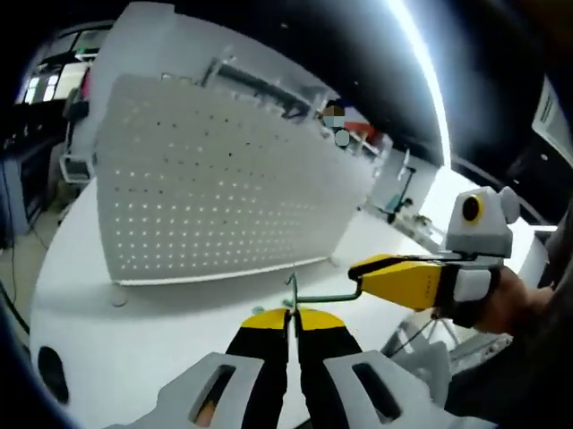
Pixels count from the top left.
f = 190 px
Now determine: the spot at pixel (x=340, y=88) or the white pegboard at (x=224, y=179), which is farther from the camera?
spot at pixel (x=340, y=88)
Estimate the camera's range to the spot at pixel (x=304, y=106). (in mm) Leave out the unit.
2634
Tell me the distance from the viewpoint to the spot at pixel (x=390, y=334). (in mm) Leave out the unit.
407
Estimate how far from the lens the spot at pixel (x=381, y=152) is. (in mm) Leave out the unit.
4501
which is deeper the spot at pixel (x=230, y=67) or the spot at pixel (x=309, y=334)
spot at pixel (x=230, y=67)
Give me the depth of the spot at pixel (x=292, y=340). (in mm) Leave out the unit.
326
